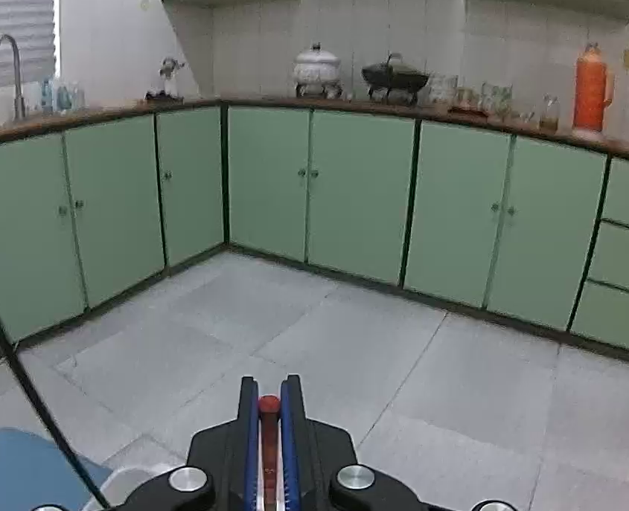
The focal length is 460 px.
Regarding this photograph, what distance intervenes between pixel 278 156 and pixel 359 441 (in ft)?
4.292

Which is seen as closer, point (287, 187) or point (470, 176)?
point (470, 176)

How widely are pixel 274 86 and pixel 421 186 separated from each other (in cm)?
122.3

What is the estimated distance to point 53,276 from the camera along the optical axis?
4.729 feet

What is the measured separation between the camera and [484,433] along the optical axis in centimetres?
118.2

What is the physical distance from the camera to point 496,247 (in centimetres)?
165.4

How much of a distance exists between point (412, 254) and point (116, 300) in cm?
124.1

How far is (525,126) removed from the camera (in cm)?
147.6

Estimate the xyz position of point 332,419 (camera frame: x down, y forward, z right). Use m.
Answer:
(0.460, 1.232, 0.056)

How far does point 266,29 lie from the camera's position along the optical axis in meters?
2.416

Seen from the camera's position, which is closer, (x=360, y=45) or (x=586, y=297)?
(x=586, y=297)

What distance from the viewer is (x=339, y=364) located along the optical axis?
1486 millimetres

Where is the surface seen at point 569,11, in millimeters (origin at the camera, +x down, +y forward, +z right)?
(-1105, 1631, 1186)

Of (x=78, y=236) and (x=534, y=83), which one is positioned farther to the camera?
(x=534, y=83)

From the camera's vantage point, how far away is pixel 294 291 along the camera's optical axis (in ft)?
6.433

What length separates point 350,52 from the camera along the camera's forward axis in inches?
87.74

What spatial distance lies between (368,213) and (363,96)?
75.6cm

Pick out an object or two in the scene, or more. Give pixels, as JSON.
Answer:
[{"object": "red-topped chopstick", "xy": [269, 454]}]
